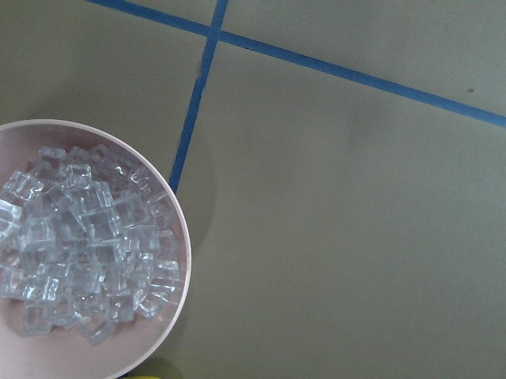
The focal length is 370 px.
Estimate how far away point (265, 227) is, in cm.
36.8
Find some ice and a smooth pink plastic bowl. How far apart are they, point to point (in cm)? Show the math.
Ice: pixel (35, 324), depth ≈ 31.1 cm
Smooth pink plastic bowl: pixel (60, 354), depth ≈ 30.6 cm
Gap in the image plane ≈ 3.4 cm
Depth gap = 31.1 − 30.6 = 0.5 cm
Straight-line distance = √(gap in the image plane² + depth gap²) = √(3.4² + 0.5²) = 3.4 cm
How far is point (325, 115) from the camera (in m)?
0.362
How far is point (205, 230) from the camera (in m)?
0.365
